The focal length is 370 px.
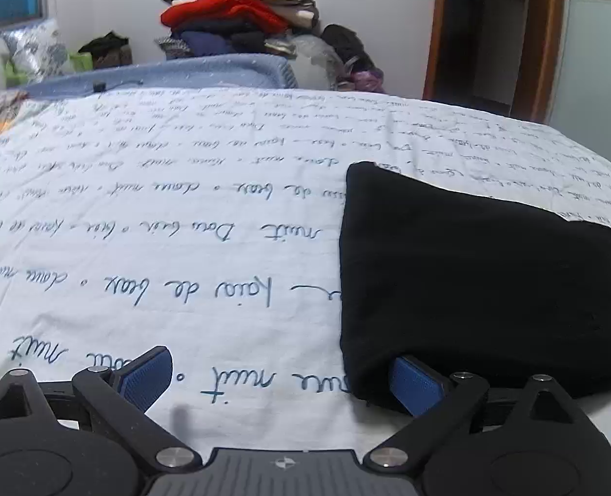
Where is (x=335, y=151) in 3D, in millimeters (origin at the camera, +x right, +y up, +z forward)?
(36, 116, 427)

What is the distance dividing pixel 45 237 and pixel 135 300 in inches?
5.36

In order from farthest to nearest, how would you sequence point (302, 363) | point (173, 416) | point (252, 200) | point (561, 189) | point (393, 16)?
point (393, 16), point (561, 189), point (252, 200), point (302, 363), point (173, 416)

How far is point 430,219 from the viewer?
0.284 m

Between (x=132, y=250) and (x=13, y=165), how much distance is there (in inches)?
13.84

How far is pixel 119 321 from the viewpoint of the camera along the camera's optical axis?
0.197 meters

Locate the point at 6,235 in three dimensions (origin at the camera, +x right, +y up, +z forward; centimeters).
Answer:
(-28.2, 1.6, 26.0)

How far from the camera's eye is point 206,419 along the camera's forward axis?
0.504 feet

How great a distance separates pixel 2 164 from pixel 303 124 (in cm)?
47.0

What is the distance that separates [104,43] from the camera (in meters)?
2.165

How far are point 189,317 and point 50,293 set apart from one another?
109 mm

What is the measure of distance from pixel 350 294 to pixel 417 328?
5.0 cm

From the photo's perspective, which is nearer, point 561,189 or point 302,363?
point 302,363

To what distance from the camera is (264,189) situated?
0.337 meters

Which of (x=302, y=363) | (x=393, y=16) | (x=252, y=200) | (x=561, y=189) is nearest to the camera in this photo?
(x=302, y=363)

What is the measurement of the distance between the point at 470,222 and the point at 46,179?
1.495ft

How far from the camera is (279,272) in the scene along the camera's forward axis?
243 millimetres

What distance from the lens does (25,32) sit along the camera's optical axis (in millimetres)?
1437

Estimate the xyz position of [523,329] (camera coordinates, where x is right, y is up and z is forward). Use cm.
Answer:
(13.3, -4.8, 18.9)

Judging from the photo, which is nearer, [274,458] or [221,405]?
[274,458]

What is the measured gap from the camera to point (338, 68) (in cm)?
203.2

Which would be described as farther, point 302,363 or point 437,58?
point 437,58

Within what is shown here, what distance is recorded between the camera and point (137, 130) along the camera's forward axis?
19.01 inches
